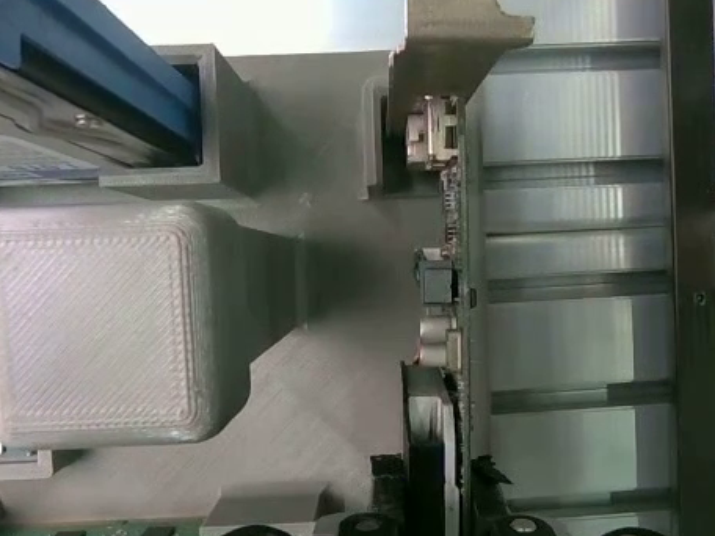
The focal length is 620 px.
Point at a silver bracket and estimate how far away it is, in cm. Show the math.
Position in the image: (458, 30)
Endpoints: (403, 42), (517, 48)
Size in pixels = sqrt((517 - 403)^2 + (48 - 42)^2) = 114 px
Actual size: about 1.7 cm
Depth = focal length * actual size / size in pixels = 620 * 1.7 / 114 = 9.2 cm
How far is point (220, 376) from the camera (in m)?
0.074
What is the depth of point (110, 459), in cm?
21.1
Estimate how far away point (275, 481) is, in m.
0.215
